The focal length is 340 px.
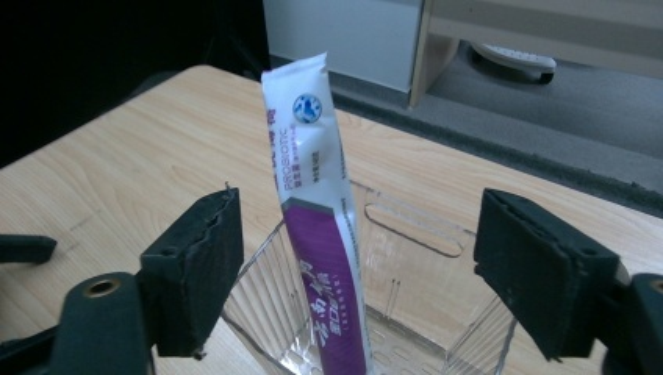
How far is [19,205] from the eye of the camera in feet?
1.092

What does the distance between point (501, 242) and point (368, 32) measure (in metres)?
1.348

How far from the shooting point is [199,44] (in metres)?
1.337

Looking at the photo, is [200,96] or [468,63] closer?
[200,96]

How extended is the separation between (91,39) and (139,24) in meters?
0.184

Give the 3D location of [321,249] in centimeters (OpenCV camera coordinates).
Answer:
(-0.5, 3.1, 16.8)

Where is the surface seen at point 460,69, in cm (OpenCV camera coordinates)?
(62.9, -57.2, 164.3)

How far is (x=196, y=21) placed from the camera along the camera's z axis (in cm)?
125.8

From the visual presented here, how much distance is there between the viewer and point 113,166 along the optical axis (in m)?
0.368

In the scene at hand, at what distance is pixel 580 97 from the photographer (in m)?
1.457

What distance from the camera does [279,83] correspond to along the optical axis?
155 millimetres

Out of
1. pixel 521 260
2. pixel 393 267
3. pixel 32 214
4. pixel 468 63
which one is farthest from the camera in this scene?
pixel 468 63

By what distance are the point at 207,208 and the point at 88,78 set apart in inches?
53.68

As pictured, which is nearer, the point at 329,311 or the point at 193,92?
the point at 329,311

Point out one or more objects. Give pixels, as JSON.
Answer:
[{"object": "clear plastic holder", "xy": [422, 311]}]

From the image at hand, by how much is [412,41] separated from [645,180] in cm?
90.7

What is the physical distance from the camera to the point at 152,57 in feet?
4.322

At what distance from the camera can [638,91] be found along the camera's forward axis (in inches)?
58.20
